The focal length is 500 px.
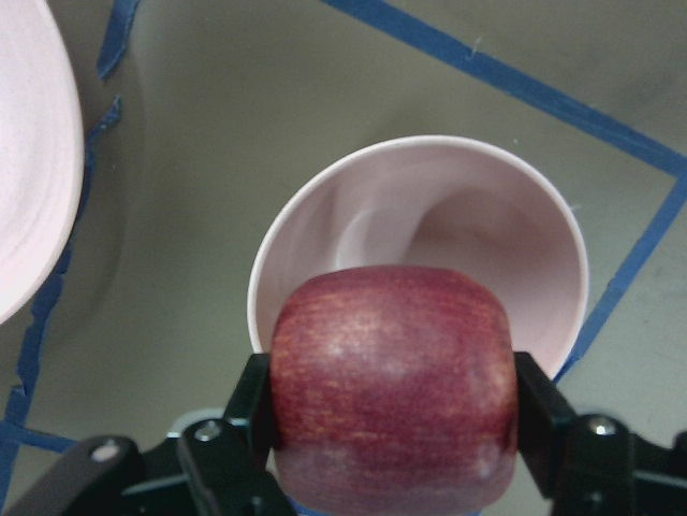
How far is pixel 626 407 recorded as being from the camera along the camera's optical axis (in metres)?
0.26

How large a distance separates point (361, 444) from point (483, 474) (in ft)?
0.10

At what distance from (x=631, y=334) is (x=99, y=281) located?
0.25 m

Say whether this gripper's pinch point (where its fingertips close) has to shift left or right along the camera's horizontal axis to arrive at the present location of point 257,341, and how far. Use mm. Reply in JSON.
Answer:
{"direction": "left", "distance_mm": 47}

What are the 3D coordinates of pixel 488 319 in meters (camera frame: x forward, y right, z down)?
(0.135, 0.037, 0.017)

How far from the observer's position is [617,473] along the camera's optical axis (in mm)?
90

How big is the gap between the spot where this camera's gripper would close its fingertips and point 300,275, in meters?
0.06

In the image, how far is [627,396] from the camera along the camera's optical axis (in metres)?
0.26

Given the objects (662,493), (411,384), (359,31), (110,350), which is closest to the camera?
(662,493)

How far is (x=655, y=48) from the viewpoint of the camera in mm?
201

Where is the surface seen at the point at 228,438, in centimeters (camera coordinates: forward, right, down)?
(10.5, -2.6, 3.8)

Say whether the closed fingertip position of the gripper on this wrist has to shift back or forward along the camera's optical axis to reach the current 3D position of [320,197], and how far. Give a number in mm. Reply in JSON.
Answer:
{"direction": "forward", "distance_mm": 36}

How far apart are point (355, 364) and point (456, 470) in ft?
0.12

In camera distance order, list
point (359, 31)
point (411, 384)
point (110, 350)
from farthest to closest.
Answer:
point (110, 350), point (359, 31), point (411, 384)

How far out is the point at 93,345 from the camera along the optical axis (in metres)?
0.22

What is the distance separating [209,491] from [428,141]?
14.6cm

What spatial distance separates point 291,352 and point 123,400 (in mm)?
144

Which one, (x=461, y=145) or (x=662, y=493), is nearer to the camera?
(x=662, y=493)

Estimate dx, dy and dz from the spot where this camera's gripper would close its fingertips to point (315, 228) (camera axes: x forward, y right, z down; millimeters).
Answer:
(43, -26, -50)

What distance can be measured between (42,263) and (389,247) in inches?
5.22

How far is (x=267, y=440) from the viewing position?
5.29 inches

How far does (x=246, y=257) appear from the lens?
21.6 centimetres

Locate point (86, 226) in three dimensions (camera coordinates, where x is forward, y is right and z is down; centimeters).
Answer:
(20.5, -10.9, -1.2)

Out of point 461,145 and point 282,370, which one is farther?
point 461,145

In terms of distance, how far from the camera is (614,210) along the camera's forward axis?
22.4cm

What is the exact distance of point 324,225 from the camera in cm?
20.4

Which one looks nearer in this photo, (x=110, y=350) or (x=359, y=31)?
(x=359, y=31)
